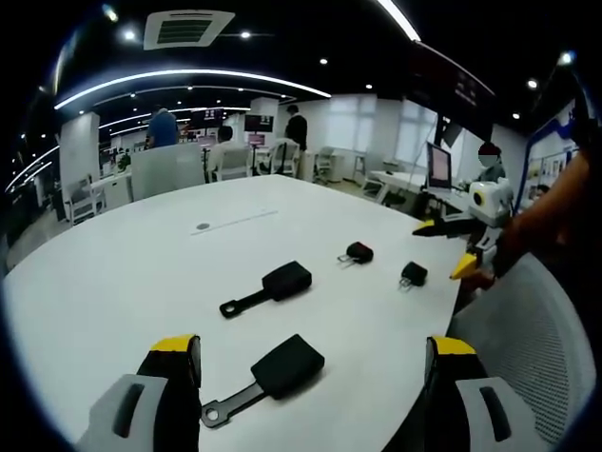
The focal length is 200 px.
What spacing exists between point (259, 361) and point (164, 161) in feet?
3.652

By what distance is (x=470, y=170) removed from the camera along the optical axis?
9.105ft

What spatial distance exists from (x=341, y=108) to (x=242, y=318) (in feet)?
18.782

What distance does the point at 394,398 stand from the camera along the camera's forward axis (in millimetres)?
147

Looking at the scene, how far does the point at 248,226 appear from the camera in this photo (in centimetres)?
51.8

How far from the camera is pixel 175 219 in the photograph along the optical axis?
1.729 ft

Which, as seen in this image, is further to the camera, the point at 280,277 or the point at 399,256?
the point at 399,256

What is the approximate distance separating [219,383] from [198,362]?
0.456ft

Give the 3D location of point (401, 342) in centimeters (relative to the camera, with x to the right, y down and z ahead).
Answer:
(14.3, 16.3, 22.3)

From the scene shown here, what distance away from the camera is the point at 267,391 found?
0.495 feet

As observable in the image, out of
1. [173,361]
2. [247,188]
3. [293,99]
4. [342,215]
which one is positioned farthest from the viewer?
[293,99]

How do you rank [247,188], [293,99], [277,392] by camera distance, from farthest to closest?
[293,99] → [247,188] → [277,392]

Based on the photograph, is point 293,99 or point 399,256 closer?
point 399,256

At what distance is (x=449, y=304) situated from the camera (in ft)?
0.935

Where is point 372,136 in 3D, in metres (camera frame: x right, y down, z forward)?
(1.711, -2.210, 4.337)

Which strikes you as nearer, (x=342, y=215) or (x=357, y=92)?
(x=342, y=215)

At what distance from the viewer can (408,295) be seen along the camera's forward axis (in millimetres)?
312

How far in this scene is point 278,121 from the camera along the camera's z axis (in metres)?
5.827

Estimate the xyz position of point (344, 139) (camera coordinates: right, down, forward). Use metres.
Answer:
(1.138, -2.317, 4.900)

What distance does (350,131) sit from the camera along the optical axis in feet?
15.520

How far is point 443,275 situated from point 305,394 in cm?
39.2

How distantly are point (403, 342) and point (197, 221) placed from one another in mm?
569

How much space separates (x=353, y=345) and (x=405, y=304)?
135mm
